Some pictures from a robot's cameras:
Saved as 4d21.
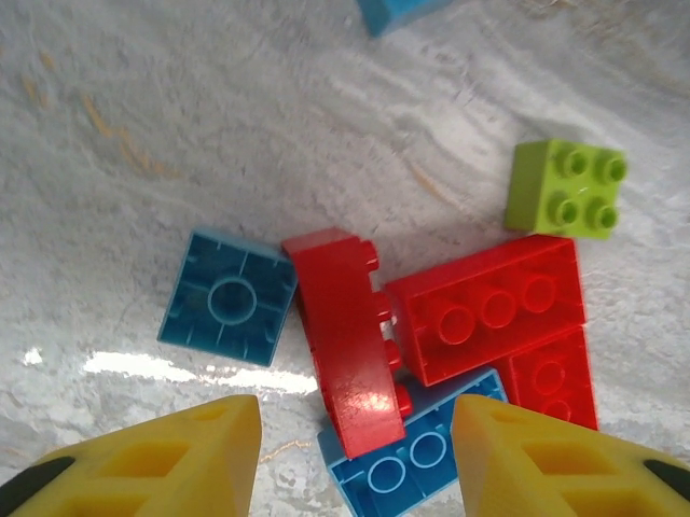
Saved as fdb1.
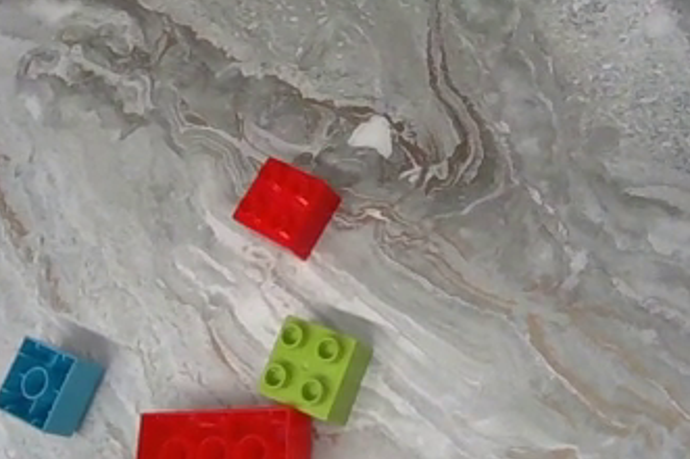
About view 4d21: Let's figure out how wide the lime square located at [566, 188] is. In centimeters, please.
3.7 cm or so.
